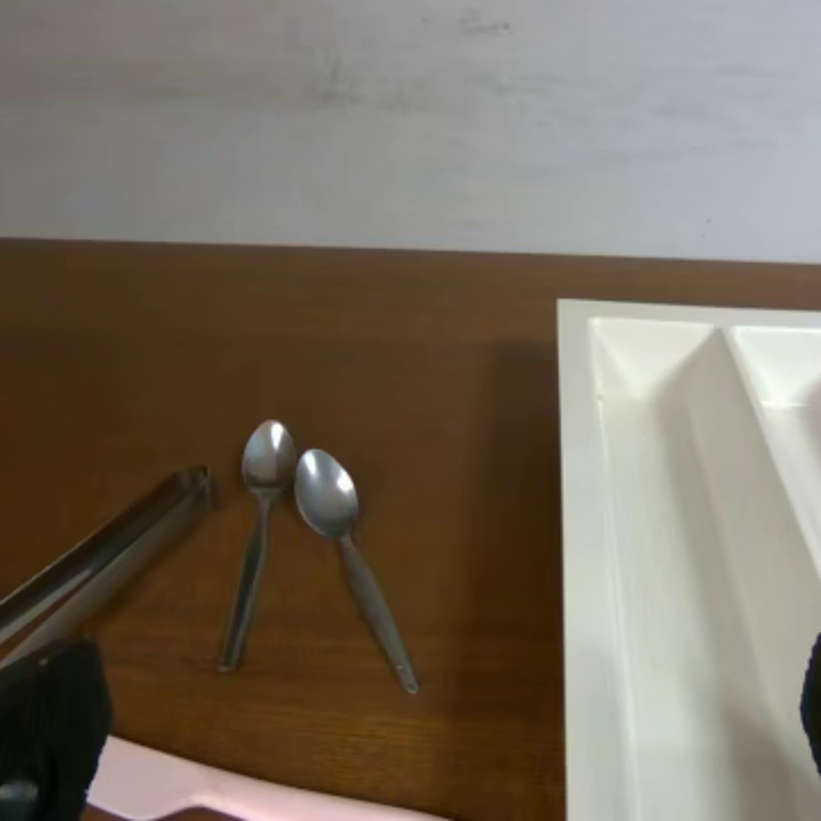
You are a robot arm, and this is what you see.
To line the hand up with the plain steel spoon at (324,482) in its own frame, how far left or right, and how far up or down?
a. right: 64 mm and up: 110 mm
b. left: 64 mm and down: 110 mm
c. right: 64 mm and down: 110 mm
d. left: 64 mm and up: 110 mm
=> b.
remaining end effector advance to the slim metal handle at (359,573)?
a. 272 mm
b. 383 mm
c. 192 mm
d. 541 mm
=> c.
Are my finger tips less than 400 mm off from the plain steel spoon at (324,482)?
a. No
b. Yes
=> b.
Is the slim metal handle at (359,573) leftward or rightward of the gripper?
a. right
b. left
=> b.
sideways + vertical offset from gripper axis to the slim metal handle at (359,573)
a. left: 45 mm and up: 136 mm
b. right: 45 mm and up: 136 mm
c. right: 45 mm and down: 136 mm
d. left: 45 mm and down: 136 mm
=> d.
